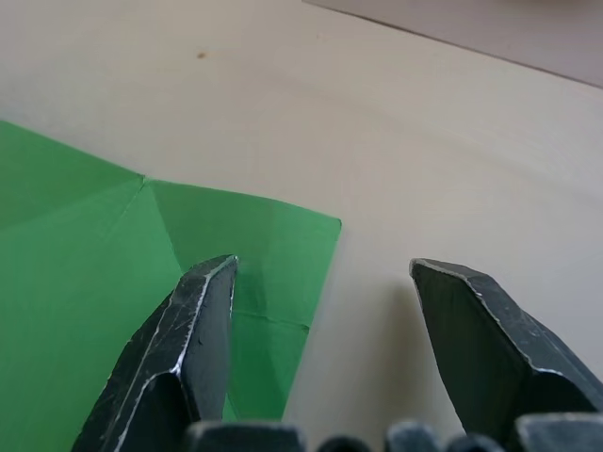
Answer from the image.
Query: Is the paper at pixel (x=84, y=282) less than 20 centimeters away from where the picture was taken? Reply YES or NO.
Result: YES
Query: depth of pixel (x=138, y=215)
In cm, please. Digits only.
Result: 12.7
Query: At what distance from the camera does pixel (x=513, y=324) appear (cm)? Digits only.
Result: 6.6
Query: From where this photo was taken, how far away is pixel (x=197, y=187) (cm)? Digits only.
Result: 12.8
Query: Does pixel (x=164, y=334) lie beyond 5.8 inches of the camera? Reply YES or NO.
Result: NO
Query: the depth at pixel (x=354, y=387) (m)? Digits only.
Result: 0.096
